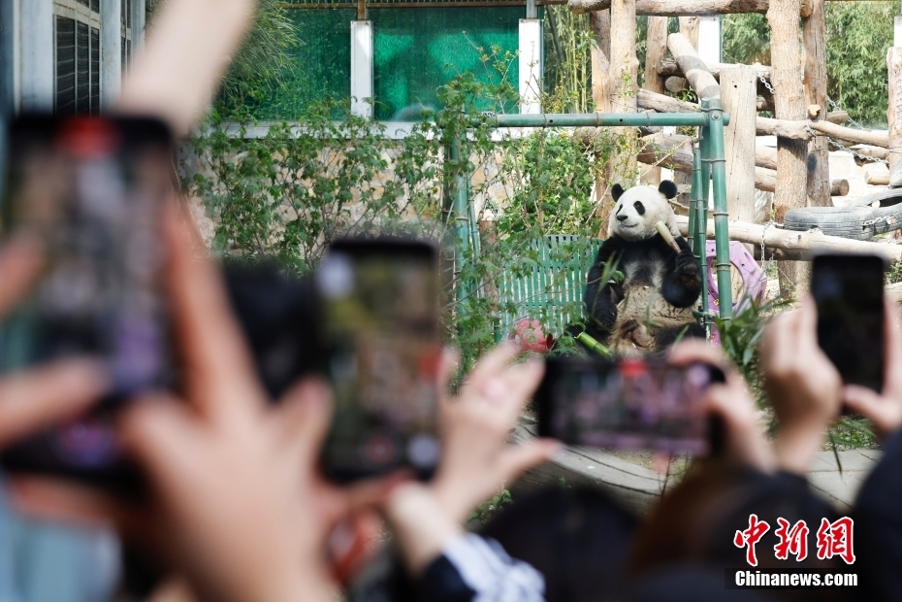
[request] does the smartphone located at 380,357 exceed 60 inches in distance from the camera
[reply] No.
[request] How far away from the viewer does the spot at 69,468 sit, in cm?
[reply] 95.3 centimeters.
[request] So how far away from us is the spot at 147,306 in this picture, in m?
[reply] I'd say 0.956 meters.
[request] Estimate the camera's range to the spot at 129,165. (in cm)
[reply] It's about 96.0 centimeters away.
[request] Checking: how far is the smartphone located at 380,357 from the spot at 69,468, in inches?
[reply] I get 8.4 inches.
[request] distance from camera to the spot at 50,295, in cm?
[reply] Somewhere near 95.7 centimeters.
